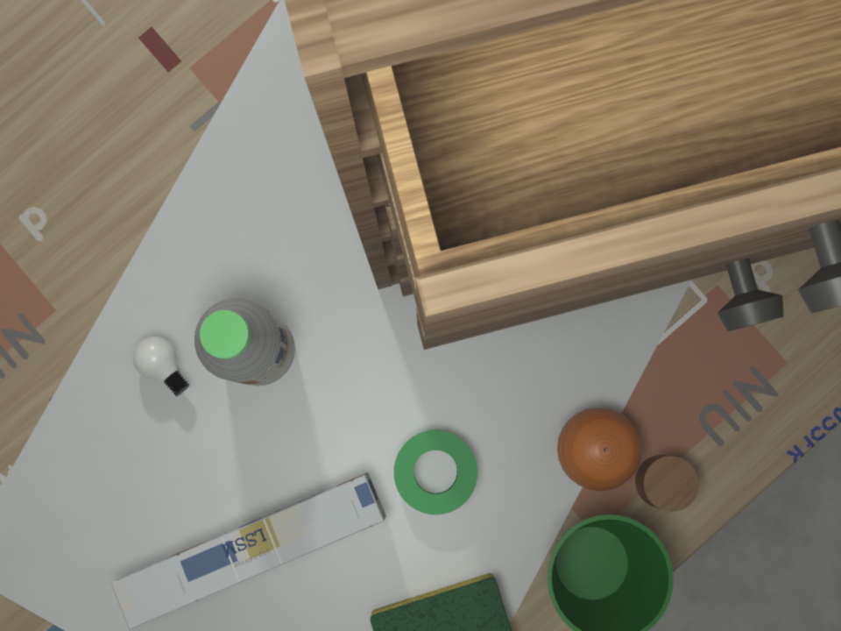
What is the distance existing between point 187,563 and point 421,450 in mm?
184

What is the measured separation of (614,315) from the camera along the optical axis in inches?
34.33

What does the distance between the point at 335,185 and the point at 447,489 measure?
0.245m

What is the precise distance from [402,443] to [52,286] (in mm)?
291

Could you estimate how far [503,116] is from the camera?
439mm

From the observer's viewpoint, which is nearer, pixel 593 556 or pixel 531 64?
pixel 531 64

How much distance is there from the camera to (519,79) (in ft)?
1.445

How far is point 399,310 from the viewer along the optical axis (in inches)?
34.36

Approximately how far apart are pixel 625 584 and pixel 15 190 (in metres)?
0.545

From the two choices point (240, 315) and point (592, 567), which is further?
point (592, 567)

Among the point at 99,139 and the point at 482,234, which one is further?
the point at 99,139

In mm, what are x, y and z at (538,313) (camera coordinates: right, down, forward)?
(50, -1, 493)

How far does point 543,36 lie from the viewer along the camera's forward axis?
1.450ft

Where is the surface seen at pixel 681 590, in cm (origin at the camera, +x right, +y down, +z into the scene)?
(38.5, 40.6, 170.8)

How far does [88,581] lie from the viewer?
0.855 metres

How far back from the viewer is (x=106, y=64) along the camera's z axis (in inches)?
35.10

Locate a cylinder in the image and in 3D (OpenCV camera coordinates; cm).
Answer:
(667, 482), at (17.7, 11.9, 82.7)

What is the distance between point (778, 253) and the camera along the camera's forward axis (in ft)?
1.696
